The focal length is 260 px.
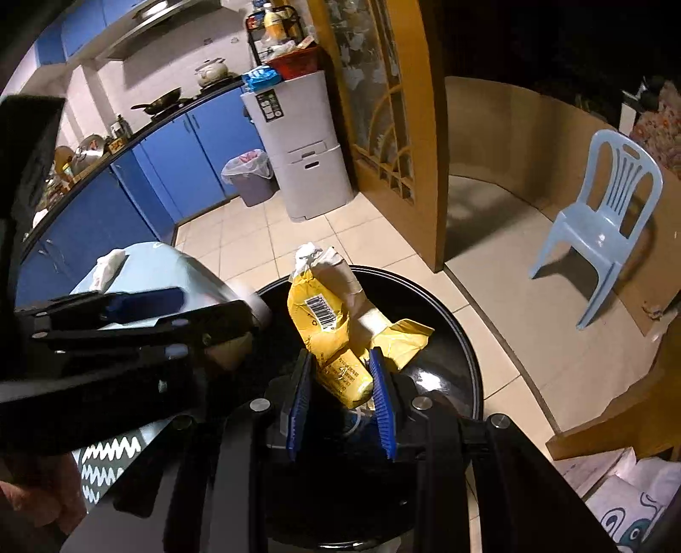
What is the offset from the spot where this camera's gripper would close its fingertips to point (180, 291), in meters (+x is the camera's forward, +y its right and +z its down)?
(0.029, -0.113, -0.035)

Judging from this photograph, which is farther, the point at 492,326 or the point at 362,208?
the point at 362,208

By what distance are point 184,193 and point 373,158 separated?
134.8cm

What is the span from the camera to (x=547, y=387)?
20.90 inches

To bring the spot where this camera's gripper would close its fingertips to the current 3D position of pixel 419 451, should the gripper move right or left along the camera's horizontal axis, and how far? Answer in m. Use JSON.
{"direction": "right", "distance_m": 0.020}

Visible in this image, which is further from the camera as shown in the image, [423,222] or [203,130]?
[203,130]

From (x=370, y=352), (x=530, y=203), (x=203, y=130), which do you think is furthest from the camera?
(x=203, y=130)

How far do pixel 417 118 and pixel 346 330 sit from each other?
665mm

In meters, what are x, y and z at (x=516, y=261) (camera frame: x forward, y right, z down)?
(0.817, 0.664, -0.104)

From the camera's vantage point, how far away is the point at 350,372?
11.0 cm

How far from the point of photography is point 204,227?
1.548 m

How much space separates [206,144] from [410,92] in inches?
54.50

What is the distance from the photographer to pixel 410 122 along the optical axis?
595 millimetres

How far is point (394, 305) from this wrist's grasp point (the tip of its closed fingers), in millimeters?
98

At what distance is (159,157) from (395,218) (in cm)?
153.5

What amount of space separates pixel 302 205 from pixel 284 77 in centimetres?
64.0

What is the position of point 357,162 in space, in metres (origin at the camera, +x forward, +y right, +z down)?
(1.163, 0.085, -0.617)

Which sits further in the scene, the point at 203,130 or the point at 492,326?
the point at 203,130

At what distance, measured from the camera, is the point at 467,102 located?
101.6 cm

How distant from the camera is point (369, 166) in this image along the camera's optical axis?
107.0 centimetres

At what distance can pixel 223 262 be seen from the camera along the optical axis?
1.243m

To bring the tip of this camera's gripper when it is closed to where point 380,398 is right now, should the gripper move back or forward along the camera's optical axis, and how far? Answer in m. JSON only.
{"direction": "back", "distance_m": 0.043}

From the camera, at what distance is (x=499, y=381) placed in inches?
23.98

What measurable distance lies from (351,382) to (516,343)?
2.507 feet

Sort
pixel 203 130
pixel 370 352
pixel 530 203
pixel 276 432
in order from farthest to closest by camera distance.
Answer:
pixel 203 130
pixel 530 203
pixel 370 352
pixel 276 432

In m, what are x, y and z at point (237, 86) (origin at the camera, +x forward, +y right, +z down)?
(1.142, -0.628, -1.233)

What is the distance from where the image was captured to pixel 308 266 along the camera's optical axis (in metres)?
0.114
